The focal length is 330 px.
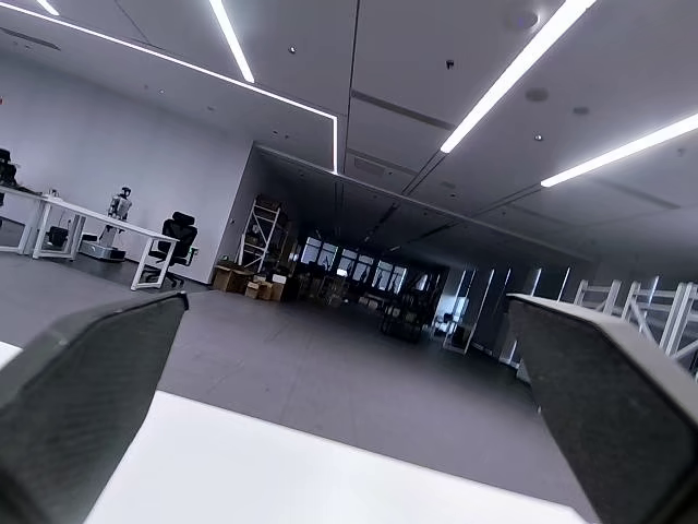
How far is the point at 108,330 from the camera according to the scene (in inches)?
2.42

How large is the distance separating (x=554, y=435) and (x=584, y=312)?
29 mm

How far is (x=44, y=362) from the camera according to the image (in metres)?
0.049

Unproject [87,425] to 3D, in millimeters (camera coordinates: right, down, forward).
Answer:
(-46, 25, 58)

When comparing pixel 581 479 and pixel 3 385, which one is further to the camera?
pixel 581 479

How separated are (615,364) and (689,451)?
0.62 inches

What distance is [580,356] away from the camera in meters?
0.065

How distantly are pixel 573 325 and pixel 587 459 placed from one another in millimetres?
26

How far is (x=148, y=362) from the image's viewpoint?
0.262 ft

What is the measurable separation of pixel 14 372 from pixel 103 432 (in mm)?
22

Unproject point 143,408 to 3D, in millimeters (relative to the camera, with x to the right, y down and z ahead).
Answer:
(-49, 30, 80)

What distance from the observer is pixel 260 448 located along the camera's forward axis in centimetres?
43.1

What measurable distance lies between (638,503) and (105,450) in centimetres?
9.5

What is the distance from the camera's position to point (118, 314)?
0.210 feet

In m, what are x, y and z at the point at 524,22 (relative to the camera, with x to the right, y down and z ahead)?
(0.931, -1.382, 1.750)

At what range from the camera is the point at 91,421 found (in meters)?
0.059

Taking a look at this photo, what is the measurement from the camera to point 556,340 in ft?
0.239

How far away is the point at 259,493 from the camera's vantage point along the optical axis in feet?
1.184
